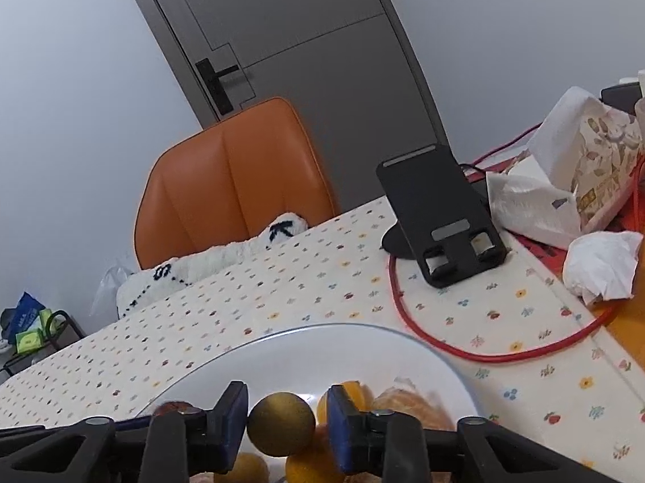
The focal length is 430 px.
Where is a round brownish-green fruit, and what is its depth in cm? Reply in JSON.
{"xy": [282, 424], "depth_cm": 13.0}
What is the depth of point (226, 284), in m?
0.468
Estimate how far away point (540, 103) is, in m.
0.834
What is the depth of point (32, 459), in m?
0.070
